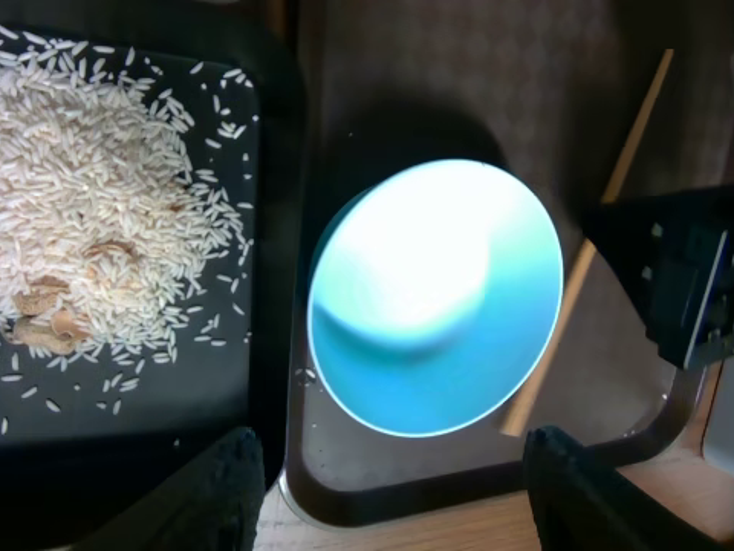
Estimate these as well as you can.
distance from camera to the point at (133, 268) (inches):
7.9
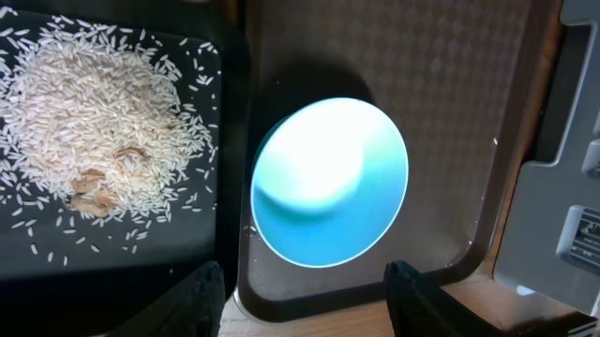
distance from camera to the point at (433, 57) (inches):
10.6
